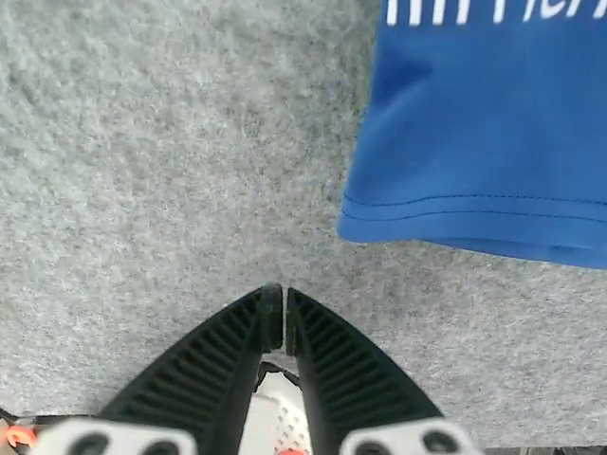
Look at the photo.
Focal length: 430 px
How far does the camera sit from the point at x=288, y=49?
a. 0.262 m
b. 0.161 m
b.
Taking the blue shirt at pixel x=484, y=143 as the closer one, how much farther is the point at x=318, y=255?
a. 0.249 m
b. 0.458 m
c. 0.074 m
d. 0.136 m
c.
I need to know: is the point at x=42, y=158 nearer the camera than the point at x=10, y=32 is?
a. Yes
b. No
b.
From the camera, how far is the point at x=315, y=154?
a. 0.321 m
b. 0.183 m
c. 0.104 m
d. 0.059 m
b.
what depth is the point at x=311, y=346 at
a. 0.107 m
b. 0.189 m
a.
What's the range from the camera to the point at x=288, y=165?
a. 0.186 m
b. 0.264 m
a.
